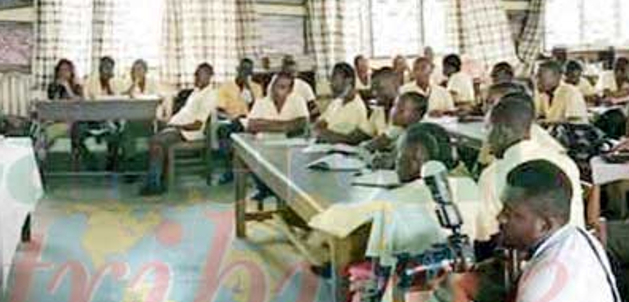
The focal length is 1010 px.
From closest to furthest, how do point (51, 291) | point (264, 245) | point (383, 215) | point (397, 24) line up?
point (383, 215) → point (51, 291) → point (264, 245) → point (397, 24)

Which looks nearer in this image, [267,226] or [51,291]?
[51,291]

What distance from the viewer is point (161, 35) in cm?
965

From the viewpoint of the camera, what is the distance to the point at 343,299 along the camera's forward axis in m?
3.67

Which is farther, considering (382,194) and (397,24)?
(397,24)

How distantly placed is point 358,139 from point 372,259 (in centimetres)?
330

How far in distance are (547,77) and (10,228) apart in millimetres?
4930

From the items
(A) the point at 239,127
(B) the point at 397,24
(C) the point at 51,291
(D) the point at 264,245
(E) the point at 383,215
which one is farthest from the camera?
(B) the point at 397,24

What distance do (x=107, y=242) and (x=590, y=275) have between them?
178 inches

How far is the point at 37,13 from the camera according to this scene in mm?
9326

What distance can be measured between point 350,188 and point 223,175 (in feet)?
15.1

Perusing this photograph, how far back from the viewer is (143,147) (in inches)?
358

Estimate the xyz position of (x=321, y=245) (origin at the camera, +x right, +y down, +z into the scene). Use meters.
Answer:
(0.04, 0.53, 5.69)

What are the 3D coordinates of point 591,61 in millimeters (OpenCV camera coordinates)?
(3152, -1024, 11795)

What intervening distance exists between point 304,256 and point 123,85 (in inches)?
160

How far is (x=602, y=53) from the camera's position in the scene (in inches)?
470

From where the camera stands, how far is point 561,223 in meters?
2.49

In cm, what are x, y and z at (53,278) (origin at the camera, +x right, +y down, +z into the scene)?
(-147, 72, 559)

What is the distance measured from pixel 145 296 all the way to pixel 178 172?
389 cm

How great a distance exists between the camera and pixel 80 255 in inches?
240

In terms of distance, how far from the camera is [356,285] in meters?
3.55

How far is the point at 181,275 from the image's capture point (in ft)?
18.4

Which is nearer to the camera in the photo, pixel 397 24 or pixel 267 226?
pixel 267 226
